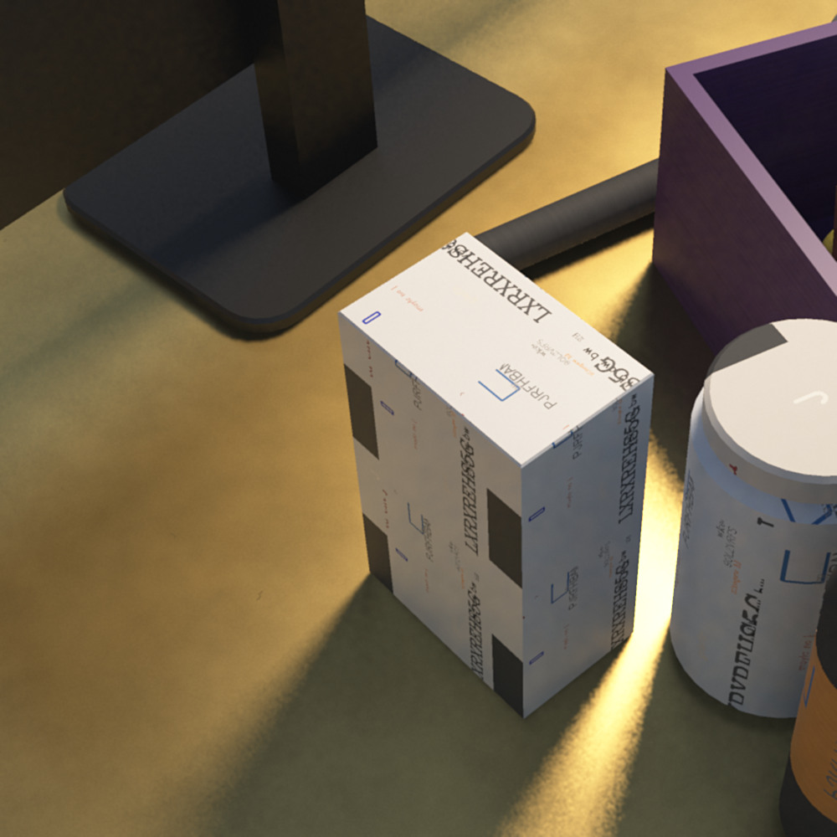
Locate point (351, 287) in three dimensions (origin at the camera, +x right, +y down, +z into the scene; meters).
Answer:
(-0.034, -0.066, 0.861)

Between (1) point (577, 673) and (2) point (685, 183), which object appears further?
(2) point (685, 183)

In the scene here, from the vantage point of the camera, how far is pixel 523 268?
0.855 m

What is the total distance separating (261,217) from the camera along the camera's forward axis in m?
0.884

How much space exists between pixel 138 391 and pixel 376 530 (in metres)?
0.172

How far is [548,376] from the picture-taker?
23.50 inches

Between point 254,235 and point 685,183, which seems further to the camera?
point 254,235

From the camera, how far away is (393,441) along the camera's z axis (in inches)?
25.42

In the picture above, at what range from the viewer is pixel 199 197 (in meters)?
0.896

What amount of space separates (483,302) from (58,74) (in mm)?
251

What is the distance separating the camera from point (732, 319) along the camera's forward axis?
30.84 inches

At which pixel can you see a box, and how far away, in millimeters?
(498, 467), 585 millimeters

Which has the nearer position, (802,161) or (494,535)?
(494,535)

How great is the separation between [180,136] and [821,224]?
34.4cm

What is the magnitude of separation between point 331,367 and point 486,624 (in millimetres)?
201

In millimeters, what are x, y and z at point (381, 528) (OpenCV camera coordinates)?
(-15, 45, 705)

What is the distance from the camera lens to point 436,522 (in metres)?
0.655

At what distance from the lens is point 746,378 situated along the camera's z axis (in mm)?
604
